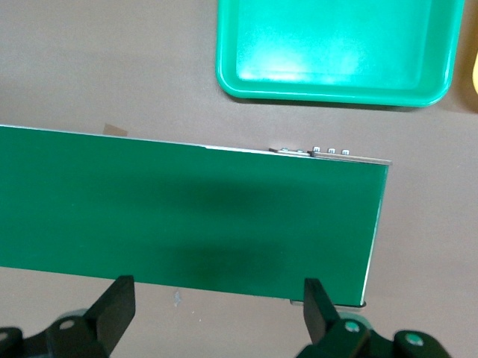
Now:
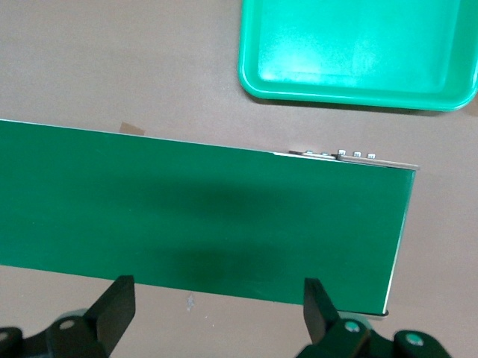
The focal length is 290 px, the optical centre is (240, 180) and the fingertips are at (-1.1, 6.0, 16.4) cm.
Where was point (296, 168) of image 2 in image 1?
[278, 166]
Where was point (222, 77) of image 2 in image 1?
[202, 78]
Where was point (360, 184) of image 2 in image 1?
[334, 180]
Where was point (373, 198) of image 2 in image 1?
[347, 193]
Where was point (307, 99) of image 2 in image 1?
[284, 98]
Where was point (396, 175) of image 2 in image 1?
[368, 170]
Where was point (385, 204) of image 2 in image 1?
[359, 199]
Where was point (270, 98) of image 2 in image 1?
[248, 97]
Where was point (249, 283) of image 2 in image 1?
[241, 279]
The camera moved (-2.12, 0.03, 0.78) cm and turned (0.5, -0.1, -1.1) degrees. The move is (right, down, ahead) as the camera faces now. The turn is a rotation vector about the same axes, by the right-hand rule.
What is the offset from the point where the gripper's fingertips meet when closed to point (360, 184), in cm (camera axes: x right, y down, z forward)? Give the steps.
Match in image 1: (334, 180)
Lens distortion: small
Corrected for the turn = (334, 180) rotated by (-0.5, 0.1, 1.1) degrees = (335, 184)
Parallax in x = 335 − 360 = -25 px
Pixels from centre = 335 − 240 = 95 px
Depth = (focal length × move right − pixels from centre × move ahead) ÷ parallax = (290 × (-2.12) − 95 × 0.78) ÷ (-25) = (-614.8 − 74.1) ÷ (-25) = -688.9 ÷ (-25) = 27.6 cm
Right of the camera = (x − centre x) × depth ÷ focal length = (360 − 240) × 27.6 ÷ 290 = 11.4 cm
Down from the camera = (y − centre y) × depth ÷ focal length = (184 − 180) × 27.6 ÷ 290 = 0.4 cm
Offset = (right, down, depth) − fingertips = (11.4, 0.4, 27.6) − (-1.1, 6.0, 16.4) = (12.5, -5.6, 11.2) cm
Is that point where the fingertips would close? no
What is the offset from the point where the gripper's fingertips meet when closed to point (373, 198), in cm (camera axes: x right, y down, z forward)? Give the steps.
Match in image 1: (347, 193)
Lens distortion: small
Corrected for the turn = (347, 193) rotated by (-0.5, 0.1, 1.1) degrees = (347, 198)
Parallax in x = 347 − 373 = -26 px
Pixels from centre = 347 − 240 = 107 px
Depth = (focal length × move right − pixels from centre × move ahead) ÷ parallax = (290 × (-2.12) − 107 × 0.78) ÷ (-26) = (-614.8 − 83.46) ÷ (-26) = -698.26 ÷ (-26) = 26.9 cm
Right of the camera = (x − centre x) × depth ÷ focal length = (373 − 240) × 26.9 ÷ 290 = 12.3 cm
Down from the camera = (y − centre y) × depth ÷ focal length = (198 − 180) × 26.9 ÷ 290 = 1.7 cm
Offset = (right, down, depth) − fingertips = (12.3, 1.7, 26.9) − (-1.1, 6.0, 16.4) = (13.4, -4.3, 10.5) cm
Is that point where the fingertips would close? no
